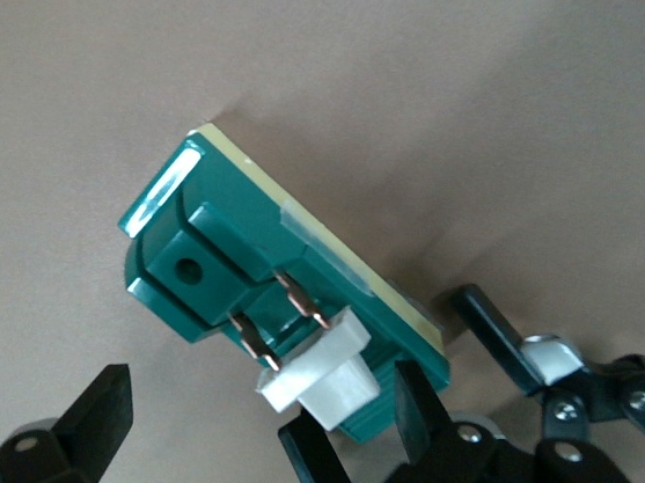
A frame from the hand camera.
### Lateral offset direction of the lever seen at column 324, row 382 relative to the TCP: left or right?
Right

